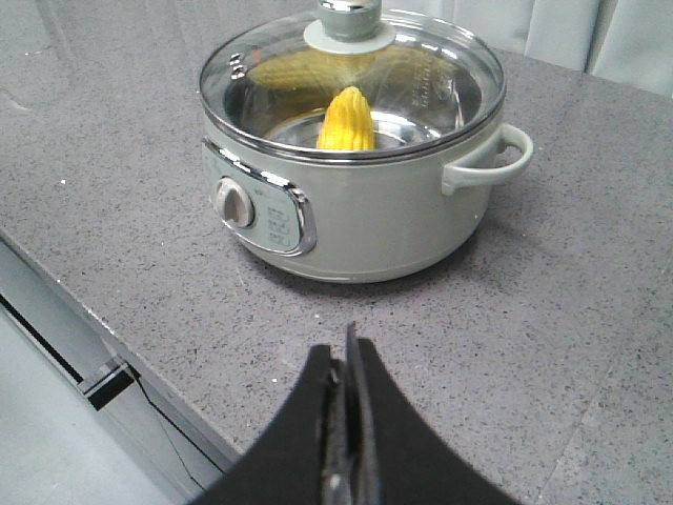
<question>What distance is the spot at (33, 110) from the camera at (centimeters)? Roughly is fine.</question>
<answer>Roughly 65 cm.</answer>
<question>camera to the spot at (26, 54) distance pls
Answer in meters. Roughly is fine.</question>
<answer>Roughly 0.77 m.</answer>
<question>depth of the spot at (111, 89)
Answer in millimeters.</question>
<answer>Roughly 687 mm.</answer>
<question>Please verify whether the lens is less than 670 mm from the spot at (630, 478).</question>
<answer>Yes.</answer>
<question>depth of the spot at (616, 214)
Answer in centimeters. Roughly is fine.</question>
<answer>Roughly 48 cm.</answer>
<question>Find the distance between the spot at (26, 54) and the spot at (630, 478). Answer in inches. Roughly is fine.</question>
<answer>Roughly 35 in.</answer>
